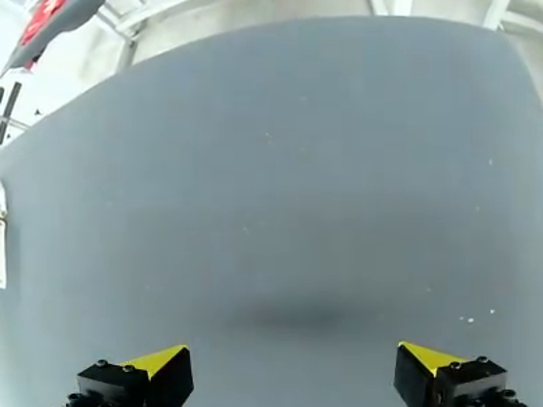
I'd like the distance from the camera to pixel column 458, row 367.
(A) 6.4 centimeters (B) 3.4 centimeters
A
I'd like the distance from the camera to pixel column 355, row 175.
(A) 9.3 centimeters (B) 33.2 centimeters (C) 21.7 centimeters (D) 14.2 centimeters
C
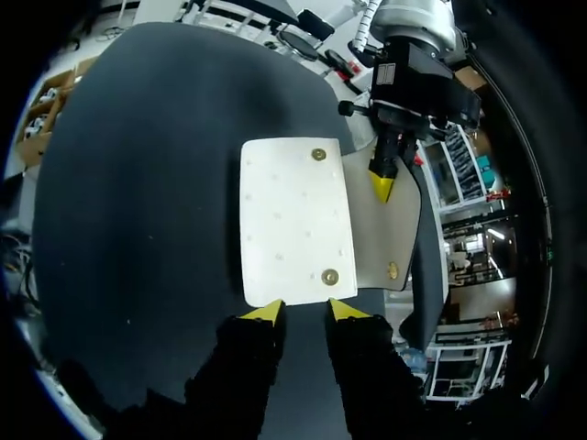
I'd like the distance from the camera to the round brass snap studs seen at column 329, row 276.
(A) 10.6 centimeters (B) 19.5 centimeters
B
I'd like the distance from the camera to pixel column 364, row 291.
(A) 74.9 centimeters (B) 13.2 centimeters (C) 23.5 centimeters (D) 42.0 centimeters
D
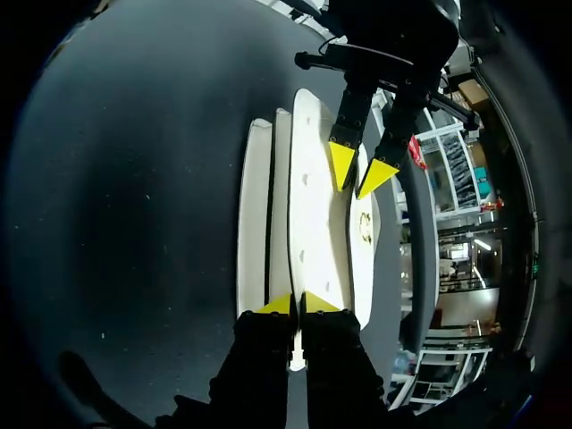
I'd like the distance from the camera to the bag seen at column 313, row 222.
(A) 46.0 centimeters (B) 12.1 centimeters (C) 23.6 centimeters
B
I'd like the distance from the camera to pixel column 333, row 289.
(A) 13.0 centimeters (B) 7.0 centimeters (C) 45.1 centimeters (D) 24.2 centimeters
A
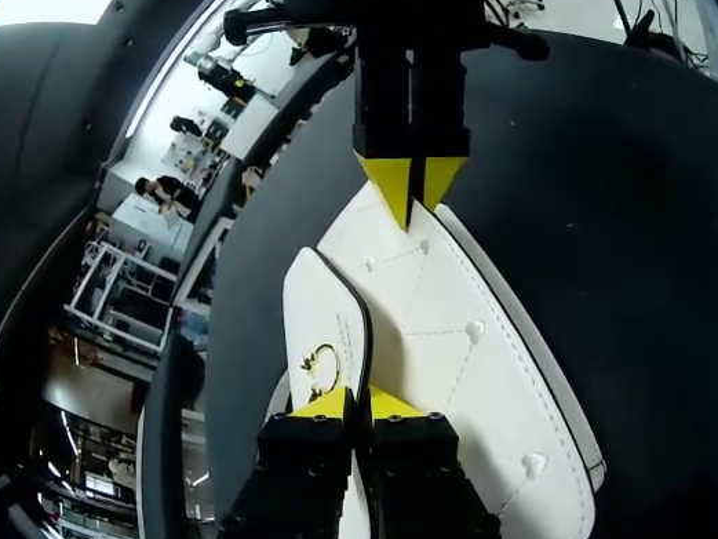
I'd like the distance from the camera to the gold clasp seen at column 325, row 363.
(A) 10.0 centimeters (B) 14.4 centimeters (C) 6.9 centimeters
B
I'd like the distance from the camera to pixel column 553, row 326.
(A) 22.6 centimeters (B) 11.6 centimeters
B
